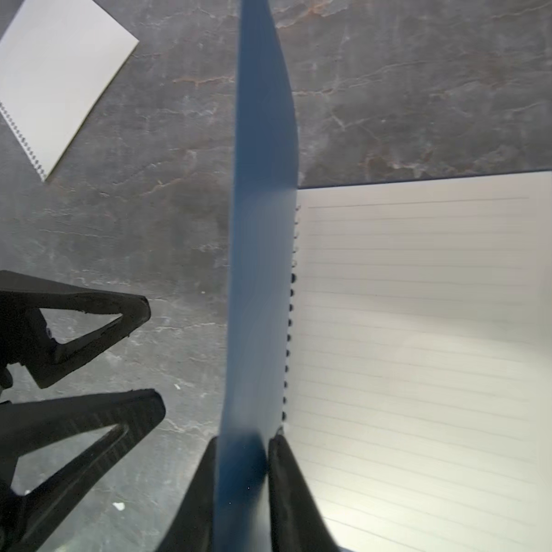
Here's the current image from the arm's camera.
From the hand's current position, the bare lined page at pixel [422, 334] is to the right.
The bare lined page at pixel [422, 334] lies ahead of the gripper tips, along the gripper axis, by 8 centimetres.
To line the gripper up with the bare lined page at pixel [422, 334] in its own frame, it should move 10 centimetres right and 2 centimetres down.
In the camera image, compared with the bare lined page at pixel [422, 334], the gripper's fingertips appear lower.
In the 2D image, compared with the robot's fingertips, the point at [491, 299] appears higher.
